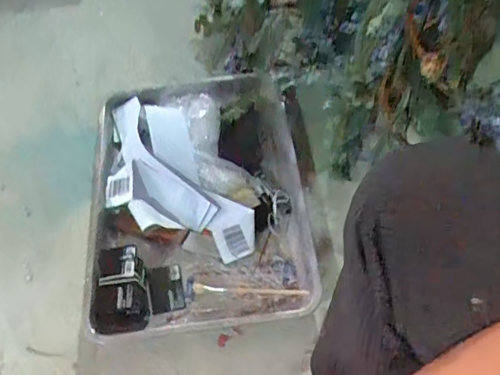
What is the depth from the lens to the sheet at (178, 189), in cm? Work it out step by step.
Edge pixels: (117, 107), (229, 263)
Physical span across the view: about 32.7 cm
Span in pixels = sqrt((229 - 117)^2 + (263 - 107)^2) = 192 px
Focal length: about 480 px
Distance from the camera = focal length * physical span / span in pixels = 480 * 32.7 / 192 = 81.8 cm
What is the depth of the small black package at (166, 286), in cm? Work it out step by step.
Edge pixels: (162, 266), (169, 312)
Physical span across the view: about 7.1 cm
Span in pixels = sqrt((169 - 162)^2 + (312 - 266)^2) = 47 px
Distance from the camera = focal length * physical span / span in pixels = 480 * 7.1 / 47 = 72.5 cm
